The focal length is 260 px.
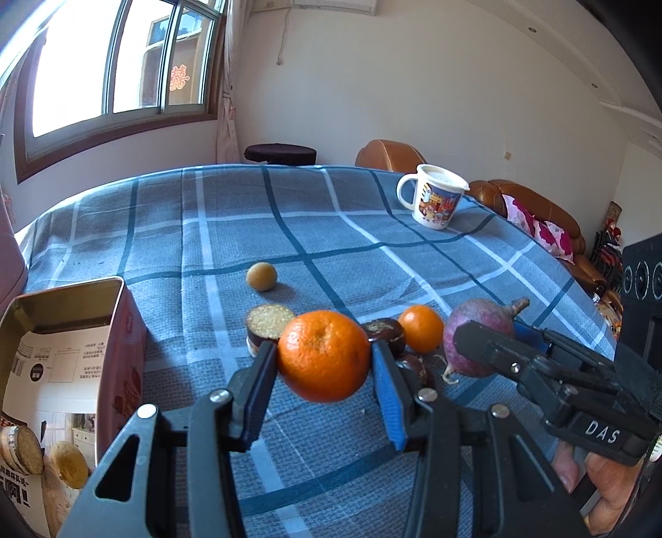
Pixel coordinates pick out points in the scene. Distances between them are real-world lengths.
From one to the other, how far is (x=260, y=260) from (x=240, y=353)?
118mm

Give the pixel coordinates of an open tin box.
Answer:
(70, 331)

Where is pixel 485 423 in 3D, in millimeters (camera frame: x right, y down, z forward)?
(54, 46, 61)

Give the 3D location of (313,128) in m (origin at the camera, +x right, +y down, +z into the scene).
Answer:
(-0.101, -1.475, 2.090)

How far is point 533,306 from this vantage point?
0.897 ft

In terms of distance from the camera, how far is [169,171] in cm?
31.0

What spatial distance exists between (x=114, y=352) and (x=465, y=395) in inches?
9.40

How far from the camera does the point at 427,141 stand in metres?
2.057

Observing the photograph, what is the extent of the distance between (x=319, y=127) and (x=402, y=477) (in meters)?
2.536

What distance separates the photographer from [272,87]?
6.003ft

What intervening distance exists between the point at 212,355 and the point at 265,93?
2564 mm

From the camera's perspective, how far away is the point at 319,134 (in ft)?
6.961

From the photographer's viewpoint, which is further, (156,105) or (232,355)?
(156,105)

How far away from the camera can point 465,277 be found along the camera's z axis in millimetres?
304

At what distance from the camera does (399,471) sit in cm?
11.4

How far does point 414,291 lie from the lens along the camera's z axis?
25.6 cm

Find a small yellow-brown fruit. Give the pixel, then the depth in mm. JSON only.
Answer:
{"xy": [261, 276], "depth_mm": 217}

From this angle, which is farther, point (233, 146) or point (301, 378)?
point (233, 146)

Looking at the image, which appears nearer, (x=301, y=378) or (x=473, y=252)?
(x=301, y=378)
